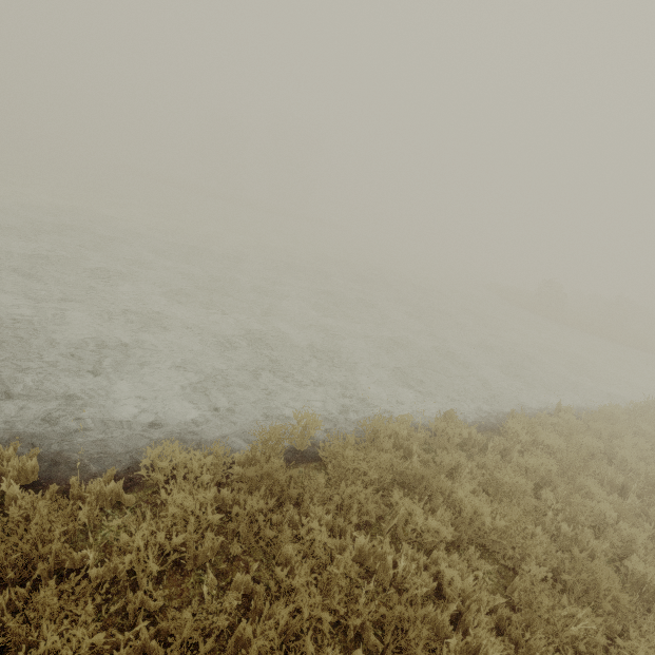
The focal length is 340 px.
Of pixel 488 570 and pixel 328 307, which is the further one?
pixel 328 307

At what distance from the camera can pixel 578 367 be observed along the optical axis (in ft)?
51.6

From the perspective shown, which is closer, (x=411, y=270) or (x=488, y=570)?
(x=488, y=570)

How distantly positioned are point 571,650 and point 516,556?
47.9 inches

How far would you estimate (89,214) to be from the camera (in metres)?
17.6

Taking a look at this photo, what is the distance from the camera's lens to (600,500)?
590cm

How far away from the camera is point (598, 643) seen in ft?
11.5

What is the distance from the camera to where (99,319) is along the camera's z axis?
303 inches

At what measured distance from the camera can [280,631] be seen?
2701 mm

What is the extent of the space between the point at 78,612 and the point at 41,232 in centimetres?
1438

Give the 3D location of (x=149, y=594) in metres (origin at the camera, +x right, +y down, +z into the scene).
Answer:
(-1.62, 2.42, 3.05)

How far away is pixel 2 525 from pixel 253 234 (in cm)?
2643

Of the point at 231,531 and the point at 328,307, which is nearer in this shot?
the point at 231,531

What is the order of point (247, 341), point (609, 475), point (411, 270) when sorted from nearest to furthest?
point (609, 475)
point (247, 341)
point (411, 270)

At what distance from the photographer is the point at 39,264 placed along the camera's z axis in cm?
963

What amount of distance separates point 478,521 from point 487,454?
7.95ft

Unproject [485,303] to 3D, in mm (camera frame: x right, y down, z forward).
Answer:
(12100, -1870, 25923)

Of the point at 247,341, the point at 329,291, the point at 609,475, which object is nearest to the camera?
the point at 609,475

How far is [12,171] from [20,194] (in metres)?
11.5

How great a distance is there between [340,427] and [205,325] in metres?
4.80

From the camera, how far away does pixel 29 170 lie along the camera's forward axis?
28208 millimetres

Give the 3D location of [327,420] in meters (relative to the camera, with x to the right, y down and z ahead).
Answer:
(0.00, 1.76, 6.43)
